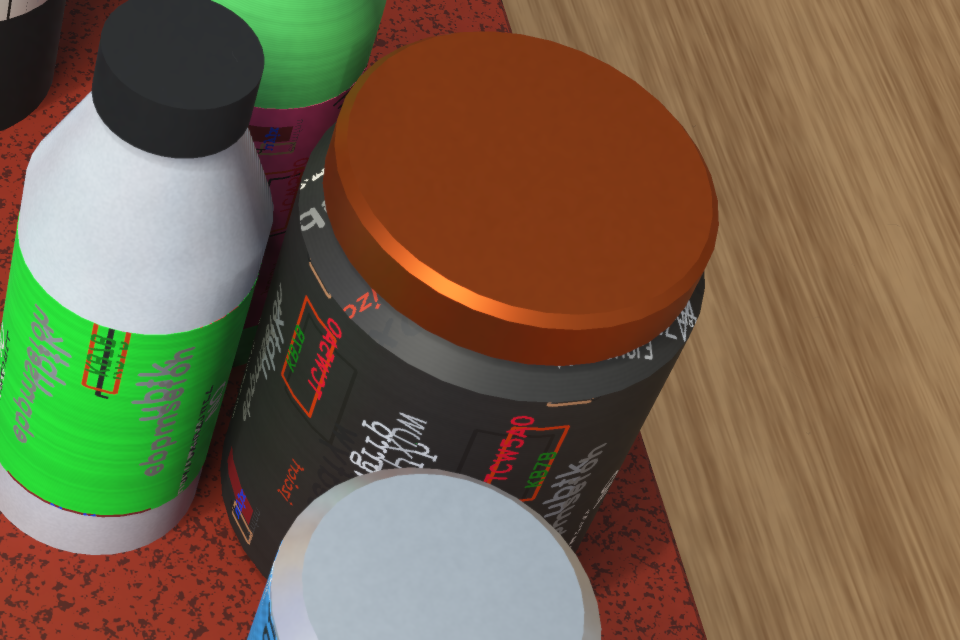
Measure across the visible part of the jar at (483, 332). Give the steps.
True size ≈ 8.2 cm
Opposite edges: (274, 270), (663, 385)
Size in the image = √((663 - 274)² + (385 - 270)²) = 406 px
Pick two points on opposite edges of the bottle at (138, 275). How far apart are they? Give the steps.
True size ≈ 4.7 cm
Opposite edges: (13, 254), (251, 295)
Size in the image = √((251 - 13)² + (295 - 254)²) = 242 px
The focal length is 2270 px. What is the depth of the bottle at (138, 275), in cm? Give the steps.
Depth = focal length × true size / size in the image = 2270 × 4.7 / 242 = 44.1 cm
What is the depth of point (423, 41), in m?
0.453
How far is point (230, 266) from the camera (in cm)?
43.4
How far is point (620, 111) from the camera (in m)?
0.455
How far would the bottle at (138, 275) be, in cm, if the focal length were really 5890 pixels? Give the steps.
Depth = focal length × true size / size in the image = 5890 × 4.7 / 242 = 114.4 cm
